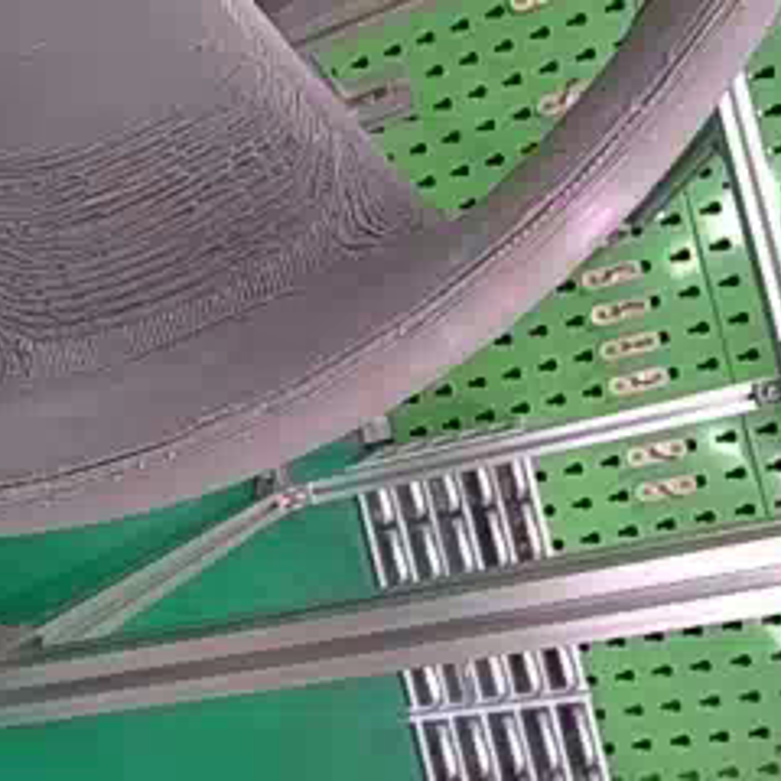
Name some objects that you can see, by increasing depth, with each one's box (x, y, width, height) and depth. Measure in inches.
green pegboard: [683, 159, 95, 222]; 36.1 in
green pegboard: [537, 420, 228, 130]; 38.6 in
green pegboard: [322, 3, 423, 433]; 38.9 in

